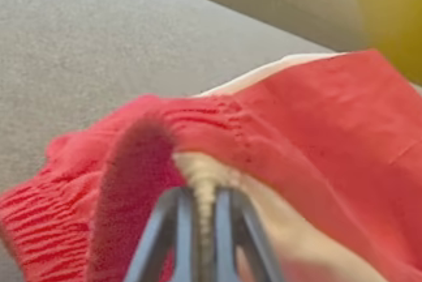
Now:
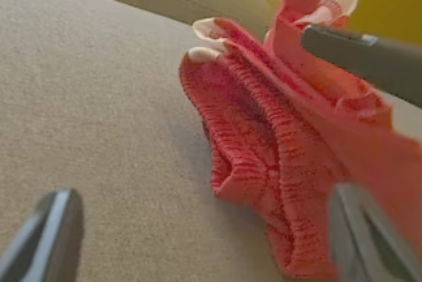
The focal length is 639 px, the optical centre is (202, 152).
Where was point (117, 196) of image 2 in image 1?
hidden
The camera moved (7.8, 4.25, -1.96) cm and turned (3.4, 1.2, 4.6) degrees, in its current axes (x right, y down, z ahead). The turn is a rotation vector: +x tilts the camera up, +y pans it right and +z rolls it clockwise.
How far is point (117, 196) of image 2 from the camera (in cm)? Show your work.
Match in image 1: hidden, so can't triangulate
Depth by eye ~ 27.4 cm
